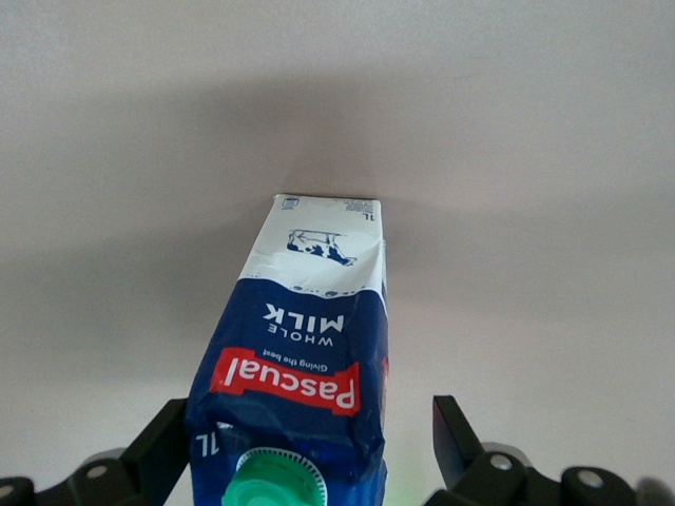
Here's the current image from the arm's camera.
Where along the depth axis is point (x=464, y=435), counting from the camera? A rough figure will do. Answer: The depth is 5 in.
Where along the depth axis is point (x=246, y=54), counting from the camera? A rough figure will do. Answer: The depth is 10 in.
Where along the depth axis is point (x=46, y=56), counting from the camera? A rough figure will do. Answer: The depth is 10 in.
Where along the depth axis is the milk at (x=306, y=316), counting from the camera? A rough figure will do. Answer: The depth is 7 in.
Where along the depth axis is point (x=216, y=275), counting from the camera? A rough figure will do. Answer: The depth is 13 in.
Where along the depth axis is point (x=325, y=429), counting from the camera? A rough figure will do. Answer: The depth is 5 in.
